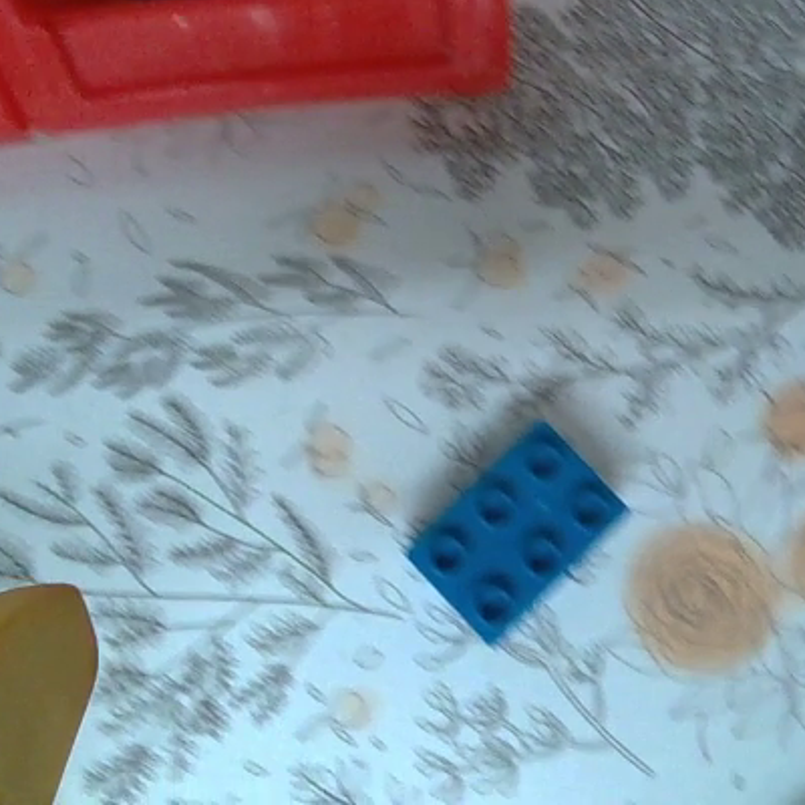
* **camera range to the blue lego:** 19.2 cm
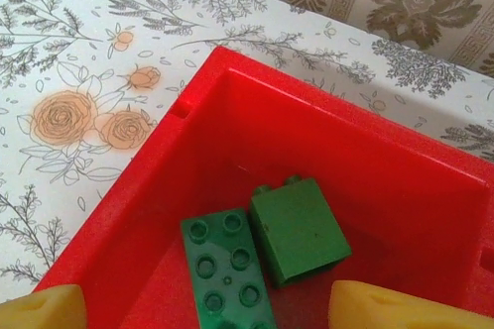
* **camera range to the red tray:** 14.0 cm
